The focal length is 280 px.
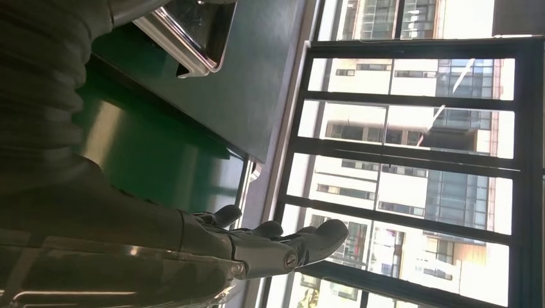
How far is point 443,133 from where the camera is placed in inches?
84.73

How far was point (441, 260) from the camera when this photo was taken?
1917 millimetres

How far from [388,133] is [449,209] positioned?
0.73 m

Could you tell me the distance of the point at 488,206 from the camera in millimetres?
1913

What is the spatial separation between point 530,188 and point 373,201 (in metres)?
1.01

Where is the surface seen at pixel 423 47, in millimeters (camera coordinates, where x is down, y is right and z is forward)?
(-942, 1303, 2349)

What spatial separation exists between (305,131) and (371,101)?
64.4cm

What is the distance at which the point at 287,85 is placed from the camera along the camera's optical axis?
8.569ft

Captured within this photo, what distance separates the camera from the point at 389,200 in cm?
216.5

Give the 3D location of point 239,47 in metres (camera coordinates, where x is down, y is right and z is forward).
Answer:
(-0.205, -0.060, 0.514)

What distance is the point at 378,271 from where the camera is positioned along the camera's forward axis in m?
2.04

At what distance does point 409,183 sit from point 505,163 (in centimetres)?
63.8

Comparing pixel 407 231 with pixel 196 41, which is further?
pixel 407 231

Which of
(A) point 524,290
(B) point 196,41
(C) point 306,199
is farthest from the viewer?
(C) point 306,199

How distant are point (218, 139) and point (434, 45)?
2479 mm

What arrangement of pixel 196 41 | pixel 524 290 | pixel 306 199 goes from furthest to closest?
pixel 306 199 > pixel 524 290 > pixel 196 41

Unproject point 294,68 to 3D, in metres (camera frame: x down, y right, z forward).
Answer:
(-0.858, 0.217, 2.671)

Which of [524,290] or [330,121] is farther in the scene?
[330,121]

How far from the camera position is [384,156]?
227.3 cm

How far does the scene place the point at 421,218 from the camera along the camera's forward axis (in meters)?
2.04

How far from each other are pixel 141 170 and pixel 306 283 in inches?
82.41

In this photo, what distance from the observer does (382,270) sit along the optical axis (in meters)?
2.04
